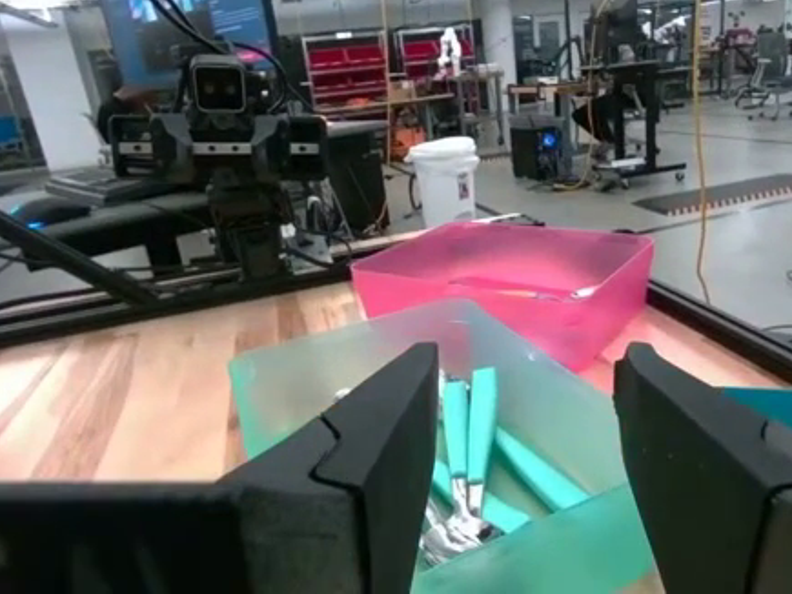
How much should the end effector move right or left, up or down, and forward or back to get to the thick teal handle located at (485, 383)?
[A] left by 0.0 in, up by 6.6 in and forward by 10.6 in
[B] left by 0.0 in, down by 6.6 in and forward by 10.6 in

B

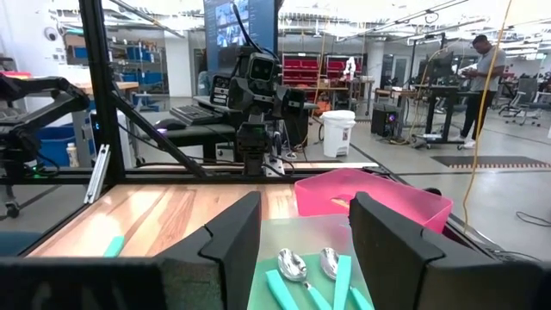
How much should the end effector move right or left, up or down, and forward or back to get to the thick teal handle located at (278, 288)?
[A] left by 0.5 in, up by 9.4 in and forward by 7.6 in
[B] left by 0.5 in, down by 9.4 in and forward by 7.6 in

B

